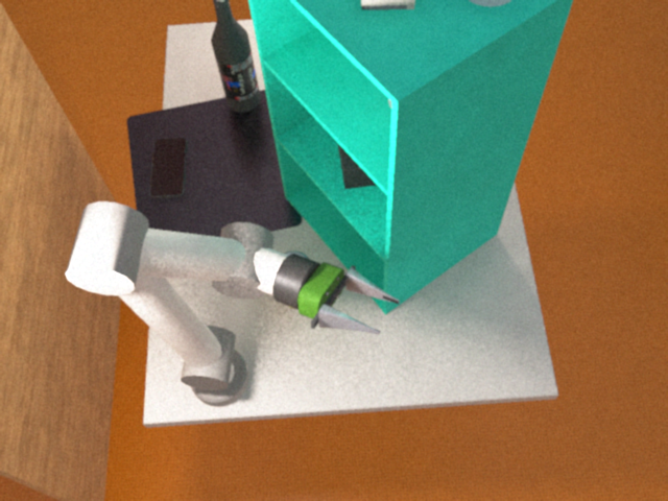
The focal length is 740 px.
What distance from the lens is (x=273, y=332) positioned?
1.382 meters

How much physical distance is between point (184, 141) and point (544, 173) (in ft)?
4.794

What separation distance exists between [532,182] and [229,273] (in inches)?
69.80

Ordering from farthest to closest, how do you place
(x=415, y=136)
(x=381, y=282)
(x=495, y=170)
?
(x=381, y=282) > (x=495, y=170) > (x=415, y=136)

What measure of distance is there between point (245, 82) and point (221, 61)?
0.079 meters

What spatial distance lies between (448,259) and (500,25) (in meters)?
0.574

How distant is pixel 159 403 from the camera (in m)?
1.328

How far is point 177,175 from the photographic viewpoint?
154.3cm

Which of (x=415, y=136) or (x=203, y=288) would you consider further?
(x=203, y=288)

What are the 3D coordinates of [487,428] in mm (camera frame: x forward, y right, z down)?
(2183, 457, 528)

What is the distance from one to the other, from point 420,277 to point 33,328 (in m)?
0.955

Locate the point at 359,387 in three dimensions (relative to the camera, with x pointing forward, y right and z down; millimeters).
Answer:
(1326, 46, 247)

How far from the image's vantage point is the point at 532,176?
258.3cm

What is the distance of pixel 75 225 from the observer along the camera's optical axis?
6.749 ft

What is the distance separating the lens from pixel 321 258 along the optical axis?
1451 mm

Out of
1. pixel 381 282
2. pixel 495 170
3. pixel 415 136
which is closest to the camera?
pixel 415 136

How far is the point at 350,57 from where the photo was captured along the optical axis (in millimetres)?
873

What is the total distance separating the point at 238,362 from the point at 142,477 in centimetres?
103.3

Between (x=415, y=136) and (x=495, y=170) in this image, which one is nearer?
(x=415, y=136)

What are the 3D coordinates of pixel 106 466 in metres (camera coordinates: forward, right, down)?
(2.175, -0.671, 0.637)

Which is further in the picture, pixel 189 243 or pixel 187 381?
pixel 187 381

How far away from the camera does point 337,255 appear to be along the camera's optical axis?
1.440m

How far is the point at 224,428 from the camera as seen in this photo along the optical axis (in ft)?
7.266
